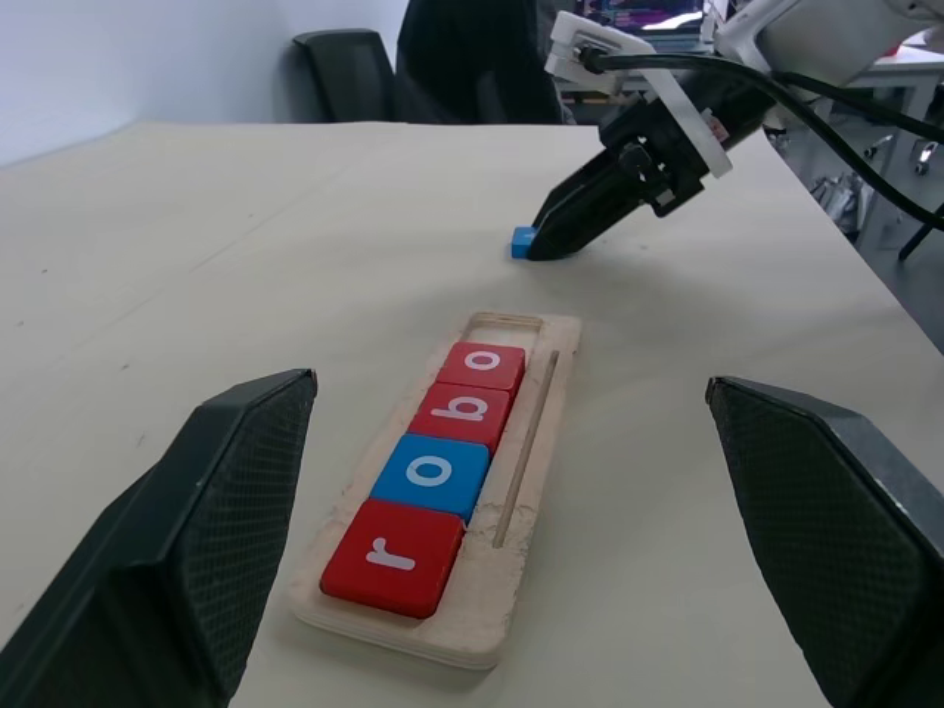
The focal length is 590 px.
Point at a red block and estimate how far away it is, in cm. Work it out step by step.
Position in the image: (391, 561)
Edges: (341, 542), (451, 571)
Size in the image = √((451 - 341)² + (571 - 542)²) = 114 px
Real size ≈ 3.2 cm
Depth = focal length · real size / size in the image = 590 · 3.2 / 114 = 16.6 cm
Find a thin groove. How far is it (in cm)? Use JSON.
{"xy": [555, 354], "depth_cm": 26.1}
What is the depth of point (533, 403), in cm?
22.9
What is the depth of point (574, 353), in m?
0.27
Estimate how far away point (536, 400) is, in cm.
23.1
